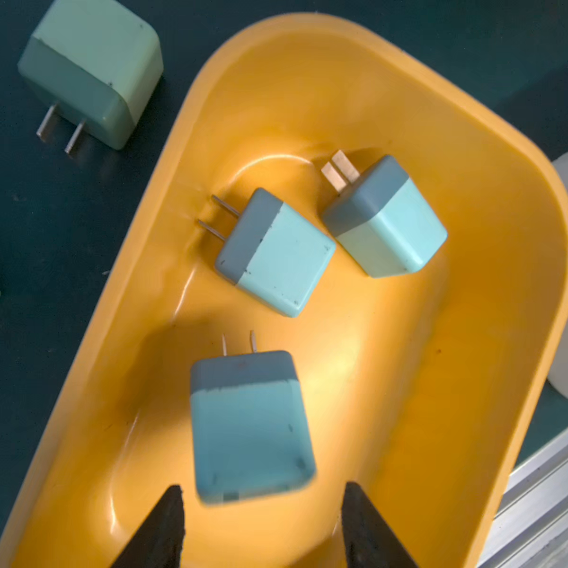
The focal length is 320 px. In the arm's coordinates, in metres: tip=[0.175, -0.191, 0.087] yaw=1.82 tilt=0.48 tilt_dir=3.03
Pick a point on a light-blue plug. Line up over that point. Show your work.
Light-blue plug: at (247, 422)
Where the gripper would land: (263, 478)
Offset right in the image ≈ -0.004 m
Offset up in the image ≈ 0.013 m
Image right, in the arm's axes = (cos(yaw), sin(yaw)) = (cos(1.82), sin(1.82)) = (-0.247, 0.969)
Image up, in the arm's axes = (-sin(yaw), cos(yaw)) = (-0.969, -0.247)
Move = offset right × image right + offset up × image up = -0.004 × (-0.247, 0.969) + 0.013 × (-0.969, -0.247) = (-0.012, -0.007) m
Goal = tip + move = (0.175, -0.191) + (-0.012, -0.007) = (0.163, -0.198) m
Length of the move = √((-0.012)² + (-0.007)²) = 0.014 m
Already lined up (within 0.02 m)? 0.014 < 0.02, so yes
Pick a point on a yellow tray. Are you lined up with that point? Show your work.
Yellow tray: at (503, 246)
Where the gripper would land: (263, 478)
Offset right in the image ≈ 0.117 m
Offset up in the image ≈ 0.072 m
Image right, in the arm's axes = (cos(yaw), sin(yaw)) = (cos(1.82), sin(1.82)) = (-0.247, 0.969)
Image up, in the arm's axes = (-sin(yaw), cos(yaw)) = (-0.969, -0.247)
Move = offset right × image right + offset up × image up = 0.117 × (-0.247, 0.969) + 0.072 × (-0.969, -0.247) = (-0.099, 0.096) m
Goal = tip + move = (0.175, -0.191) + (-0.099, 0.096) = (0.076, -0.095) m
Length of the move = √((-0.099)² + 0.096²) = 0.138 m
Lined up (within 0.02 m)? 0.138 ≥ 0.02, so no
